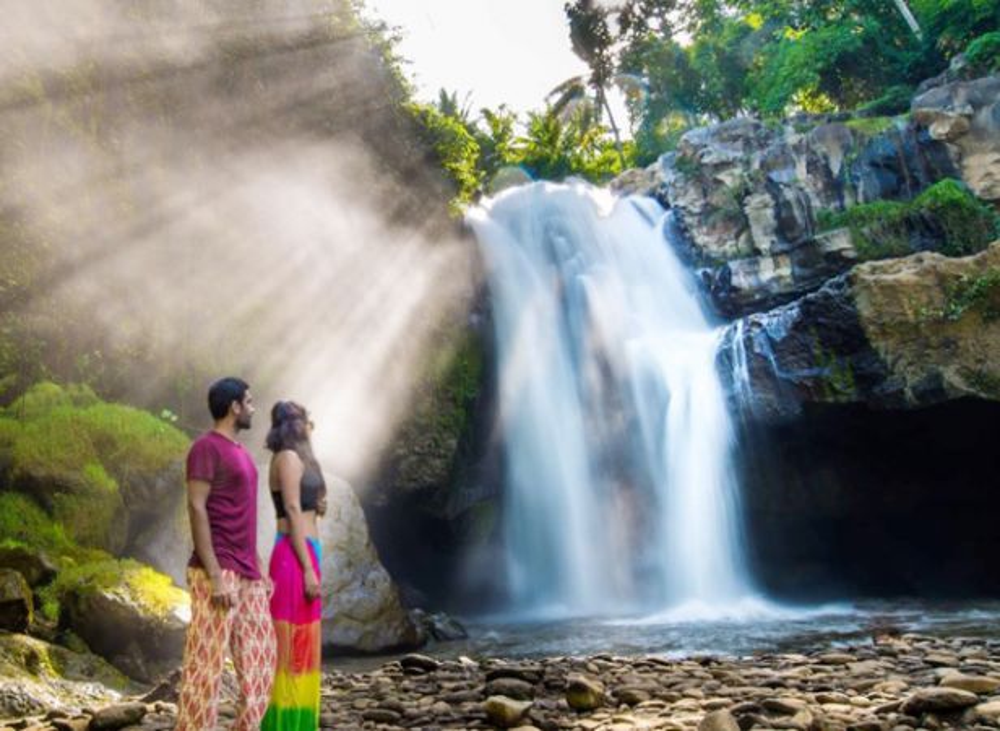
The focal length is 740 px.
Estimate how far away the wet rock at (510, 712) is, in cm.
484.4
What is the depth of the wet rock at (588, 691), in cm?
534.8
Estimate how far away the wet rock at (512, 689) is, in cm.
573.8
